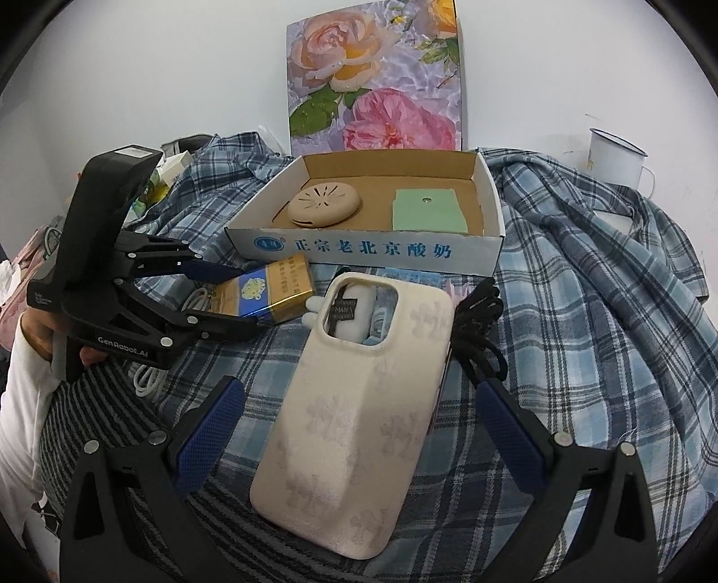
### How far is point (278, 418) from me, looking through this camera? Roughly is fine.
0.12 m

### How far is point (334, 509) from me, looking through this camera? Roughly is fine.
0.10 m

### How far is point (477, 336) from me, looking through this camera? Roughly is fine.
0.13 m

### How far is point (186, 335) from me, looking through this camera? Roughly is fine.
0.14 m

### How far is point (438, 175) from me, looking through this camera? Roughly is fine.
0.32 m

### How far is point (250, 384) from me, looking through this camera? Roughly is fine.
0.17 m

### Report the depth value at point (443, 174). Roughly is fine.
0.31 m

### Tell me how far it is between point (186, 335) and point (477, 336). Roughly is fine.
0.16 m

